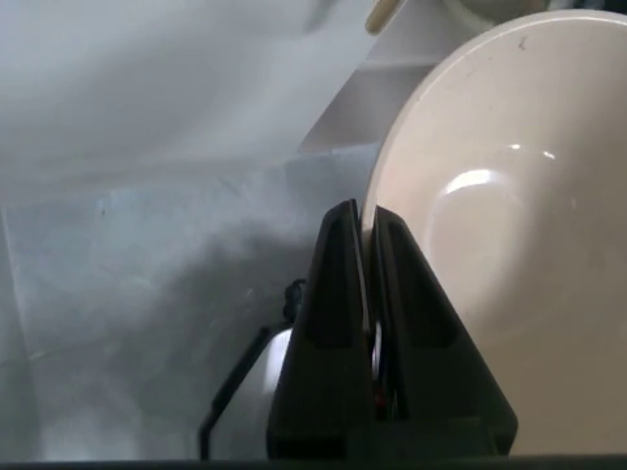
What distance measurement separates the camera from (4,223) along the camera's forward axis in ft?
2.181

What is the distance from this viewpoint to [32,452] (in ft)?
2.070

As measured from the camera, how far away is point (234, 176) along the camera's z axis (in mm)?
767

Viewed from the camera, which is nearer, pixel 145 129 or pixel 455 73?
pixel 455 73

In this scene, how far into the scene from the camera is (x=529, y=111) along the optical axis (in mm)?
155

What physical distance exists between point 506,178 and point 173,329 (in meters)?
0.667

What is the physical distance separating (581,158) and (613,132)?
14mm

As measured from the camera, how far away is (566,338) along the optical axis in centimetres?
16.7

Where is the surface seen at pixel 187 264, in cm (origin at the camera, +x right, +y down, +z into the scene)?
(-21.5, 5.1, 73.9)

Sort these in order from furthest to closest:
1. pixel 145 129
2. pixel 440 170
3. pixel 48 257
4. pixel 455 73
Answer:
pixel 48 257 → pixel 145 129 → pixel 440 170 → pixel 455 73

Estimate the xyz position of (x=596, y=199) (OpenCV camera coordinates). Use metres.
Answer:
(0.115, -0.015, 0.167)

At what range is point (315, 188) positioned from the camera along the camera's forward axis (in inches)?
31.64

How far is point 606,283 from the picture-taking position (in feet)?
0.548

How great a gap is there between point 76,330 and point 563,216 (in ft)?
2.379

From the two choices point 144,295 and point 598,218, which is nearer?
point 598,218

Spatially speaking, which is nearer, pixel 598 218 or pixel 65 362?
pixel 598 218

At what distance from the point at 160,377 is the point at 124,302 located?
14.1cm

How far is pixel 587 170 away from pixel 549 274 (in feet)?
0.148

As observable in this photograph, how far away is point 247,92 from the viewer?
36.0cm

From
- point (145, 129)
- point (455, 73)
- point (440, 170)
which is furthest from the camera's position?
point (145, 129)

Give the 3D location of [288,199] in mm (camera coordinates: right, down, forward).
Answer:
(-46, -66, 789)

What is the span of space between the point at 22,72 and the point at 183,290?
51.9 cm

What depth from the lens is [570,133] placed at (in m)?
0.161
